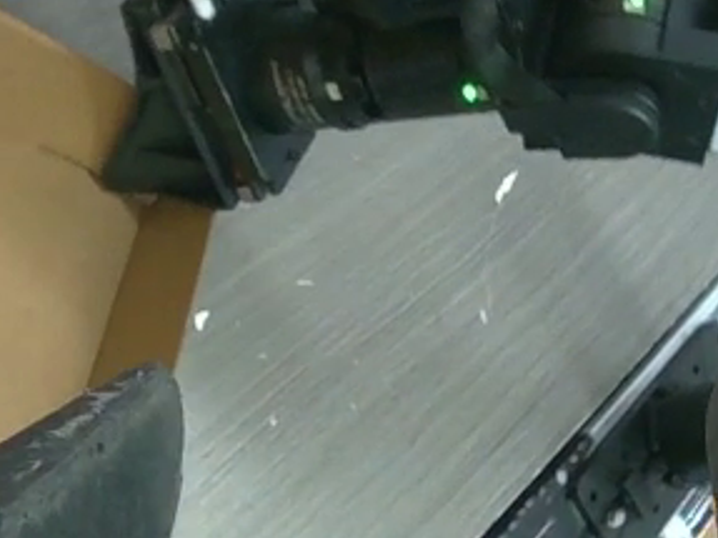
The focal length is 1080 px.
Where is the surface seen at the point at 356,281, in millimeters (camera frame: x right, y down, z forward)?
(0, 7, 604)

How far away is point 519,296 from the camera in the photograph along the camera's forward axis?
0.67 meters

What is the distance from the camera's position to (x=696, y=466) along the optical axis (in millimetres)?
683

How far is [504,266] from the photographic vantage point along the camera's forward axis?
2.199 feet

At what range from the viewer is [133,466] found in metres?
0.13

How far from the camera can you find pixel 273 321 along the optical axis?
569 millimetres

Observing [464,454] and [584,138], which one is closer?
[584,138]

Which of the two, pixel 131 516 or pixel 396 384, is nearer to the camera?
pixel 131 516

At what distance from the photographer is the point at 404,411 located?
0.60m

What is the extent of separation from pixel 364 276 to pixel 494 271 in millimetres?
98

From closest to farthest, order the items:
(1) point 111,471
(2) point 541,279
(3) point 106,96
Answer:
(1) point 111,471, (3) point 106,96, (2) point 541,279

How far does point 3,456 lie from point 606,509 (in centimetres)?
60.0

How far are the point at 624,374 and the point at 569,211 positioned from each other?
11.5 cm

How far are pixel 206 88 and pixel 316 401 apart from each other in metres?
0.20

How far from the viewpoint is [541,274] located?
688 mm

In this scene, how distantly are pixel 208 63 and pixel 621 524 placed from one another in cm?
40.7

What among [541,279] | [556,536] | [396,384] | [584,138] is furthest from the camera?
[541,279]

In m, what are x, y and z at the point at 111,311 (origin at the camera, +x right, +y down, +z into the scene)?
(-0.114, 0.020, 0.518)

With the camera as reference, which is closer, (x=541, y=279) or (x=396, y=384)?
(x=396, y=384)

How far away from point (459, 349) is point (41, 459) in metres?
0.54

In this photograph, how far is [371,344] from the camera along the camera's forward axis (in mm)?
600

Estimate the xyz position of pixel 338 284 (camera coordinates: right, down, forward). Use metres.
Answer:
(-0.009, 0.008, 0.597)

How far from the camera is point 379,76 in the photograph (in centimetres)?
40.9
